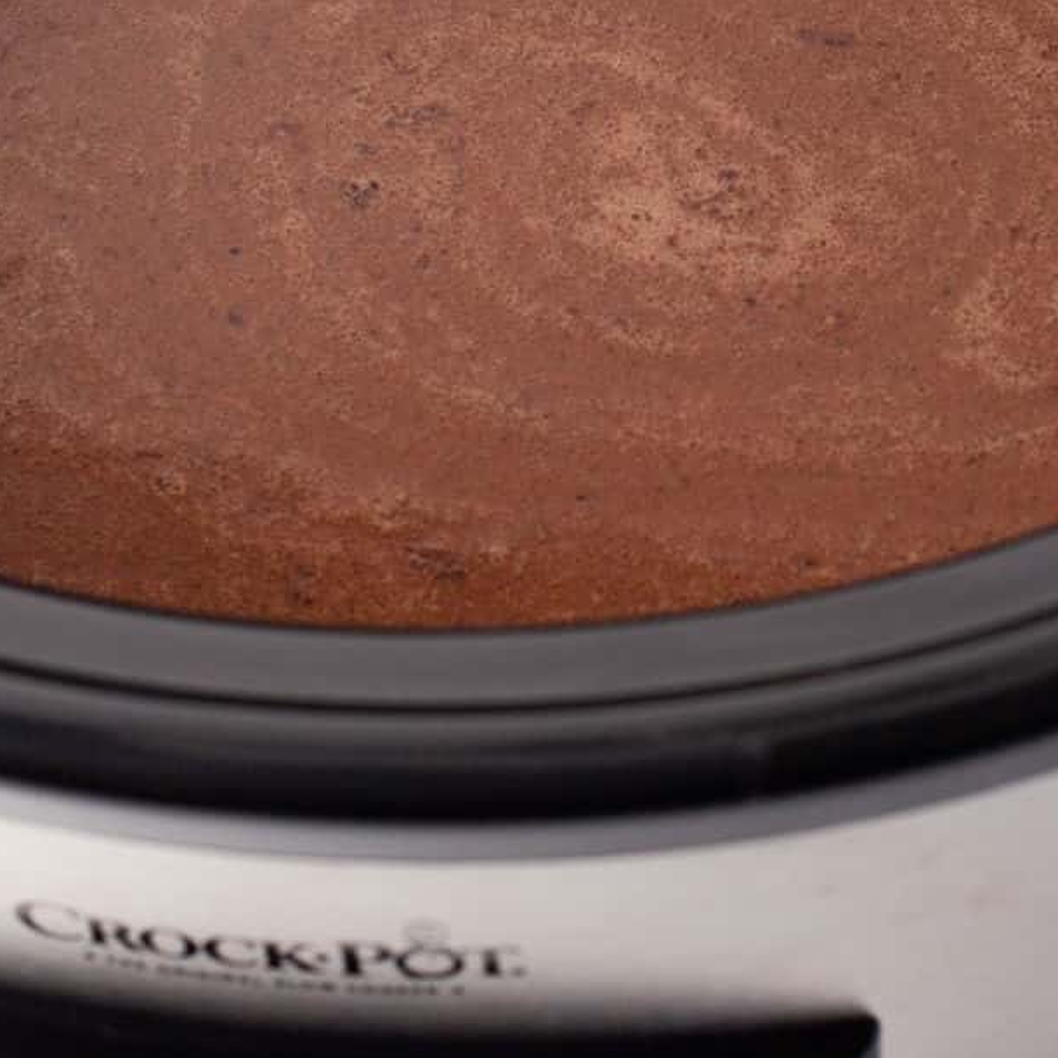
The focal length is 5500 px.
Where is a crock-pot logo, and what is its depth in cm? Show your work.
Position in the image: (278, 960)
Edges: (16, 916), (522, 973)
Apparent span = sqrt((522 - 16)^2 + (973 - 916)^2) = 509 px
Real span: about 6.3 cm
Distance = focal length * real span / apparent span = 5500 * 6.3 / 509 = 68.1 cm
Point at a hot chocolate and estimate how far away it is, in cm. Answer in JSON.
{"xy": [463, 139], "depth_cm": 92.0}
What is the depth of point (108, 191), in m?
0.913
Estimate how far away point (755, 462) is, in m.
0.848
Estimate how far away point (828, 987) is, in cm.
69.3
